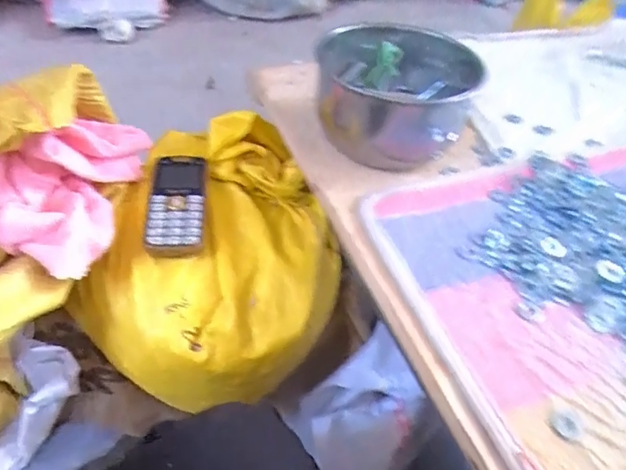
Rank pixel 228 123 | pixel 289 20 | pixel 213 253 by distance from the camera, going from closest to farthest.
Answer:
pixel 213 253 → pixel 228 123 → pixel 289 20

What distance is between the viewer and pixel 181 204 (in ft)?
1.643

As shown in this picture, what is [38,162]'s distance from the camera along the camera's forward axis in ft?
1.487

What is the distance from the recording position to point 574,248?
0.446 m

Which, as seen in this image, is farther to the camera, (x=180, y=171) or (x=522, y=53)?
(x=522, y=53)

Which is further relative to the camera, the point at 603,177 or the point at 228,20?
the point at 228,20

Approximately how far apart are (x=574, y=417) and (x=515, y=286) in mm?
115

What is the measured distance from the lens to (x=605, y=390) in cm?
34.8

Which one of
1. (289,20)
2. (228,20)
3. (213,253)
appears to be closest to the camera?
(213,253)

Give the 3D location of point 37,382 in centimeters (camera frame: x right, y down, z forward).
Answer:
(-27.9, 14.9, 50.1)

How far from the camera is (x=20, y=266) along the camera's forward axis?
42.3 centimetres

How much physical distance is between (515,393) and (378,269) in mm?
135

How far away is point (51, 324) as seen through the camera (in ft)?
1.681

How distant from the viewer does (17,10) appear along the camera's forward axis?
1.406 meters

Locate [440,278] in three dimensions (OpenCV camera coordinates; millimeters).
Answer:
(103, 35, 400)

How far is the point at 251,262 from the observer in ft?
1.584

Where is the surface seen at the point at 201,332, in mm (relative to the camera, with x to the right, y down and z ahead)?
(-102, 90, 454)

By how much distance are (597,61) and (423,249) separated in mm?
576

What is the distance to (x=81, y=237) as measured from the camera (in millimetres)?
427

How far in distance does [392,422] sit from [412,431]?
0.083 feet

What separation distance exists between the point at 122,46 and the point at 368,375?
1.628 meters

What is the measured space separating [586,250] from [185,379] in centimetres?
38.8

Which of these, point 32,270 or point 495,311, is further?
point 32,270
